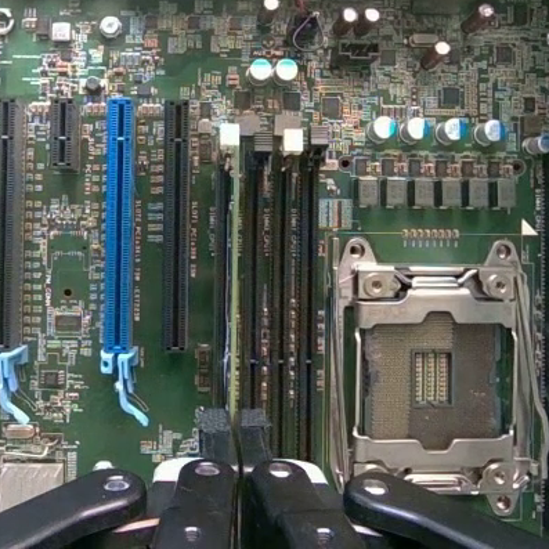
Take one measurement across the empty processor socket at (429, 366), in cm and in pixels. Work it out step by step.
True size ≈ 7.1 cm
Edge pixels: (331, 363), (517, 369)
Apparent size = sqrt((517 - 331)^2 + (369 - 363)^2) = 186 px
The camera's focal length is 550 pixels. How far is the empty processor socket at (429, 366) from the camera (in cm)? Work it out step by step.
Depth = focal length * true size / apparent size = 550 * 7.1 / 186 = 21.0 cm
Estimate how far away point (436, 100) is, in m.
0.207
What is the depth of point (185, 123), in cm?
19.9
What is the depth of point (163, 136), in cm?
19.8
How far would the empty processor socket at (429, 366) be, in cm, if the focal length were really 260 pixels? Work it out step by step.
Depth = focal length * true size / apparent size = 260 * 7.1 / 186 = 9.9 cm
